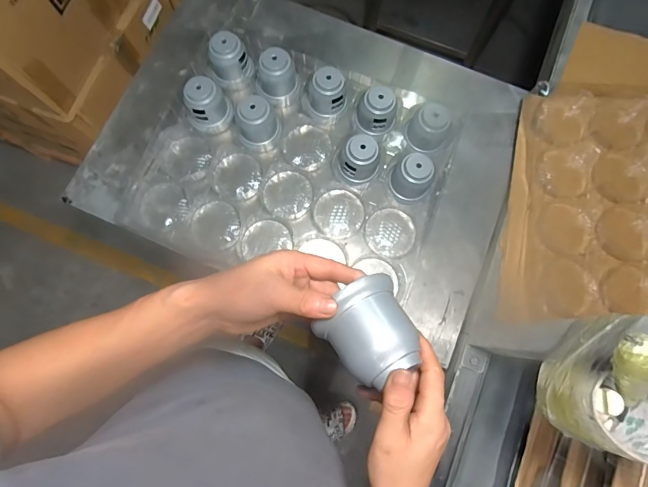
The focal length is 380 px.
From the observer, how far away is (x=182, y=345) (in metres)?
0.354

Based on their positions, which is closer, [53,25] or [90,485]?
[90,485]

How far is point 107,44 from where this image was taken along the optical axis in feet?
3.433

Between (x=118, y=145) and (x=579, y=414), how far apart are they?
34.95 inches

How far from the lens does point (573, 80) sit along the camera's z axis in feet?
2.528

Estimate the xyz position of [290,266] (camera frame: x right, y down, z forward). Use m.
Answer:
(-0.030, 0.021, 0.339)

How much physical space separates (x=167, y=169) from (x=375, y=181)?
16.56 inches

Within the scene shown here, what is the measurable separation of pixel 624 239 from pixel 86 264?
1856mm

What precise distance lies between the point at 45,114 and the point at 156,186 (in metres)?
0.603

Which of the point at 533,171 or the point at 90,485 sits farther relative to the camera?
the point at 533,171

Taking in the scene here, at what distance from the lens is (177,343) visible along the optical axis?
13.80 inches

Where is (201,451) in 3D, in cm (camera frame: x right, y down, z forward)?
(-9.9, 16.8, 30.6)

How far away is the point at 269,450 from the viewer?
352 mm

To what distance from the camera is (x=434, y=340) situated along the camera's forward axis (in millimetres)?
700

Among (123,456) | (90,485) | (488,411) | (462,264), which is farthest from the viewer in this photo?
(462,264)

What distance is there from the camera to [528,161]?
739 millimetres

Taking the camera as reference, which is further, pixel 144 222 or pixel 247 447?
pixel 144 222

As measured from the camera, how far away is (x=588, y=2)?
2.807 feet

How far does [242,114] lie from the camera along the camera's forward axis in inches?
27.23

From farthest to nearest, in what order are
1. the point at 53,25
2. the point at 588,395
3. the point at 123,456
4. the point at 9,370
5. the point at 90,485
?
the point at 53,25, the point at 9,370, the point at 588,395, the point at 123,456, the point at 90,485

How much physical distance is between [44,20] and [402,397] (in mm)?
1074

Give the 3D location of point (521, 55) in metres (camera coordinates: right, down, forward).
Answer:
(1.037, -0.984, 1.982)

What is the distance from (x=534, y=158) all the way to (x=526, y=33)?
1631 millimetres
